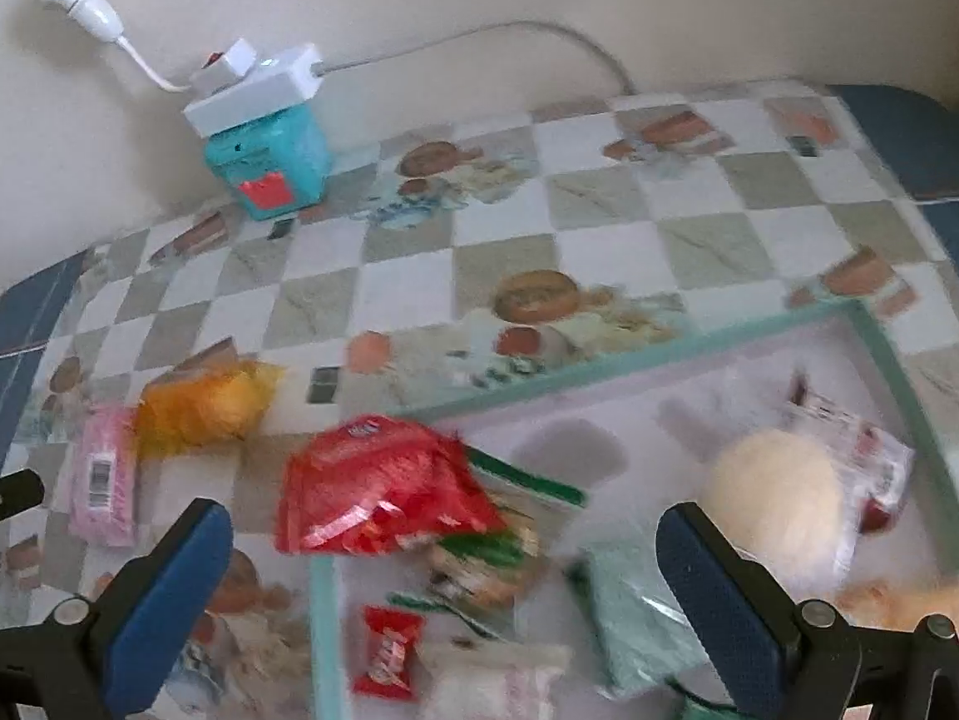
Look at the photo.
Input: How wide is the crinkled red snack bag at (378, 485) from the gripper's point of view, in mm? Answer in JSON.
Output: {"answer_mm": 79}
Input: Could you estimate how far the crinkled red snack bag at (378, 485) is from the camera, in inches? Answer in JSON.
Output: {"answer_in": 7.5}
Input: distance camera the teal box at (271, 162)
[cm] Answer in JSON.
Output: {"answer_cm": 35.9}
